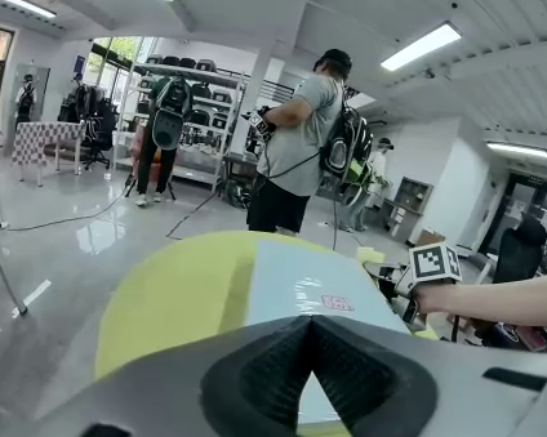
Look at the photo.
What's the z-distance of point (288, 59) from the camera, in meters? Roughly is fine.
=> 2.9m.
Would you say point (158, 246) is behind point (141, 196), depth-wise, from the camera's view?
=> No.
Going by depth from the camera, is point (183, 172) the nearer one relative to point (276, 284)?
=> No.
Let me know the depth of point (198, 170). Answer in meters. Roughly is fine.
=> 3.6m.
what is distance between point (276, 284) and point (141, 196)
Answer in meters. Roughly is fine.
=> 2.5m.
